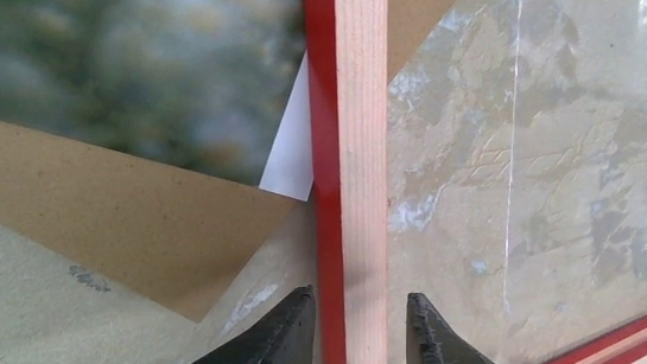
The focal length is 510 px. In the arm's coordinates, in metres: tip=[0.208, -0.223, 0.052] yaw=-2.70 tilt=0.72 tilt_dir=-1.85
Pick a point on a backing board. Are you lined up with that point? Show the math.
Backing board: pixel (55, 202)
Going straight down, the gripper lands at: (326, 271)
Gap right in the image ~ -0.071 m
Gap up in the image ~ 0.032 m
Image right, in the arm's axes = (cos(yaw), sin(yaw)) = (cos(-2.70), sin(-2.70)) = (-0.904, -0.427)
Image up, in the arm's axes = (-sin(yaw), cos(yaw)) = (0.427, -0.904)
Move = gap right * image right + gap up * image up = -0.071 * (-0.904, -0.427) + 0.032 * (0.427, -0.904) = (0.078, 0.001) m
Target = tip + move = (0.208, -0.223) + (0.078, 0.001) = (0.286, -0.222) m
Length of the move = sqrt(0.078**2 + 0.001**2) = 0.078 m
Lined up (within 0.02 m)? 0.078 >= 0.02, so no
